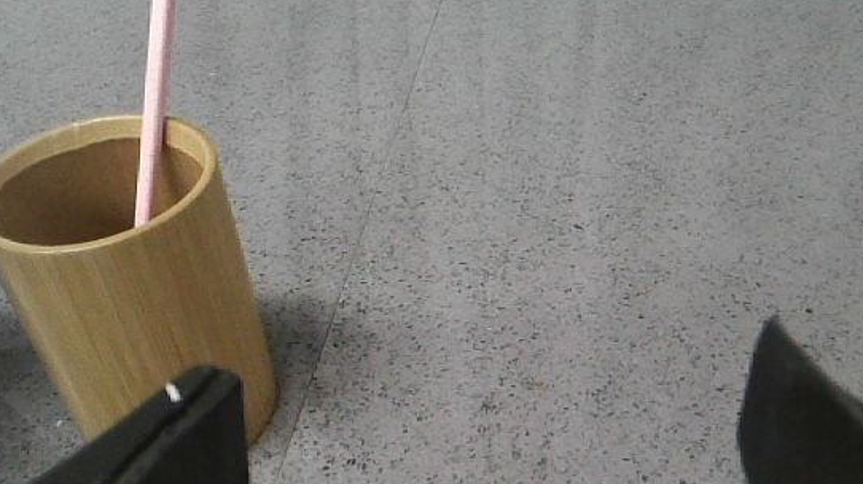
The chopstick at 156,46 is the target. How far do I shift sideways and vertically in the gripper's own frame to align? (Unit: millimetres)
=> Left: 121 millimetres, then up: 22 millimetres.
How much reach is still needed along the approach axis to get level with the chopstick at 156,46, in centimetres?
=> 19.3 centimetres.
